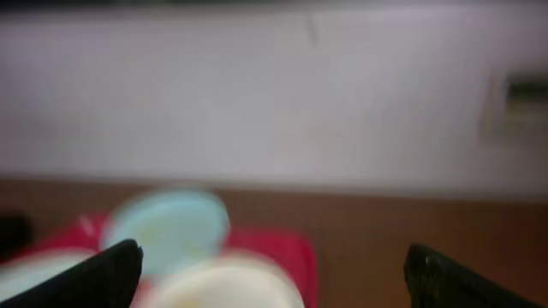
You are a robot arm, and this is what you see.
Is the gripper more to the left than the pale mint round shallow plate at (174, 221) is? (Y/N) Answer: N
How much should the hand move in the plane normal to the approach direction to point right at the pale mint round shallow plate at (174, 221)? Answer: Aligning the claw with the pale mint round shallow plate at (174, 221) in the gripper's frame takes 6.5 in left and 9.0 in down.
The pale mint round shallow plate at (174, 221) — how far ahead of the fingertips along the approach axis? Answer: The gripper's remaining advance to be level with the pale mint round shallow plate at (174, 221) is 12.0 in.
